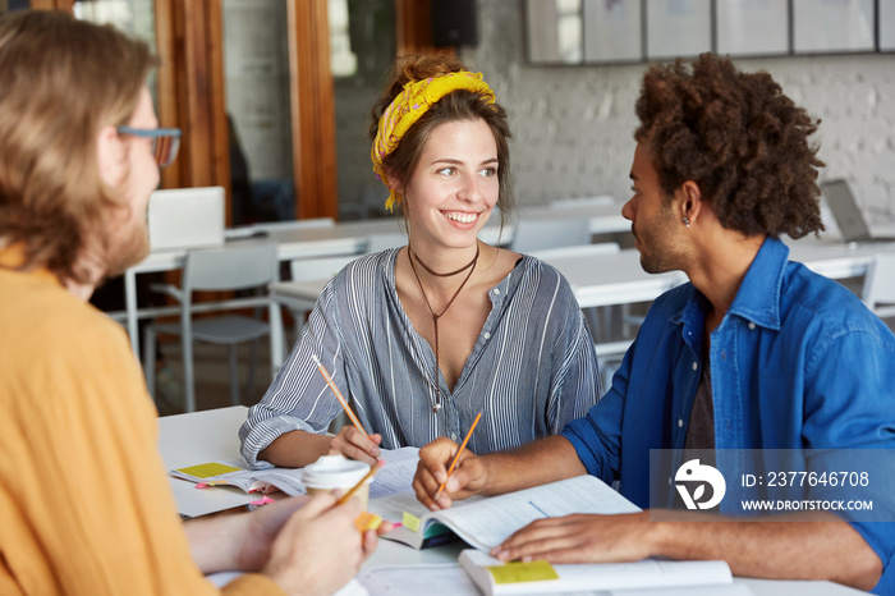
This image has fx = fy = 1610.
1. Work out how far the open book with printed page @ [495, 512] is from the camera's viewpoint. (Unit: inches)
78.5 inches
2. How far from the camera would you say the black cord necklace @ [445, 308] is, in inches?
104.9 inches
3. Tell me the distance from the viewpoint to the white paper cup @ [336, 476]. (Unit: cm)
190.6 centimetres
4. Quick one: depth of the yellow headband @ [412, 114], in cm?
266.0 centimetres
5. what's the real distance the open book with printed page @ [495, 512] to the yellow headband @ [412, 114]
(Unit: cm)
88.4 centimetres
